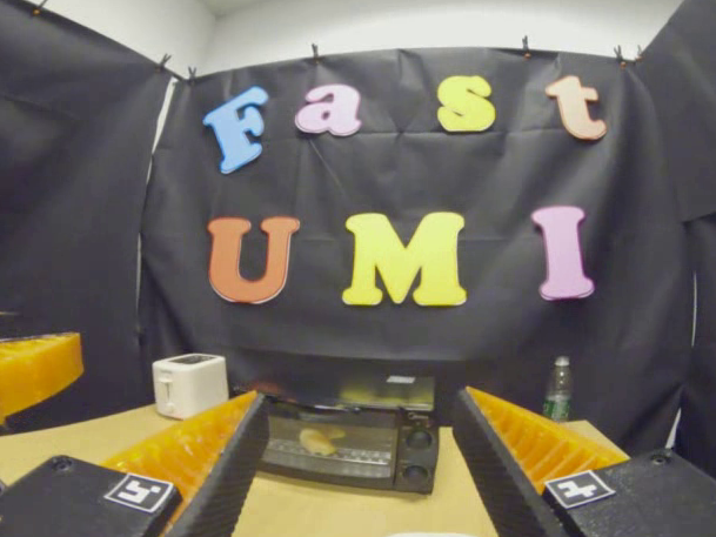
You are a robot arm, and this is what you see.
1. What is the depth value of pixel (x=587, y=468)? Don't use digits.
Eight centimetres
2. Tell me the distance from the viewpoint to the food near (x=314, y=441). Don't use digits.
Sixty centimetres
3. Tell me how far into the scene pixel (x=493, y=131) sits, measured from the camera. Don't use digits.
One hundred eight centimetres
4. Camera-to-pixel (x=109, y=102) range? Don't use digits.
Ninety-eight centimetres
